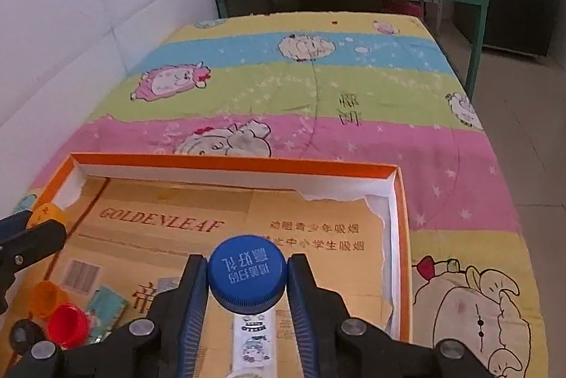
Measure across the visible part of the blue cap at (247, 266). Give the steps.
Physical span ≈ 3.0 cm
Edge pixels: (247, 235), (247, 314)
Span in pixels = 314 − 235 = 79 px
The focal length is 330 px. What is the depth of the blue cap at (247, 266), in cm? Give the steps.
Distance = focal length × physical span / span in pixels = 330 × 3.0 / 79 = 12.5 cm
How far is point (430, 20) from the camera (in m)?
1.702
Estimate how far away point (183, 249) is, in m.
0.235
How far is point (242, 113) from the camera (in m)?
0.357
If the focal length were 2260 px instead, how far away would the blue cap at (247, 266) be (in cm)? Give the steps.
Distance = focal length × physical span / span in pixels = 2260 × 3.0 / 79 = 85.8 cm
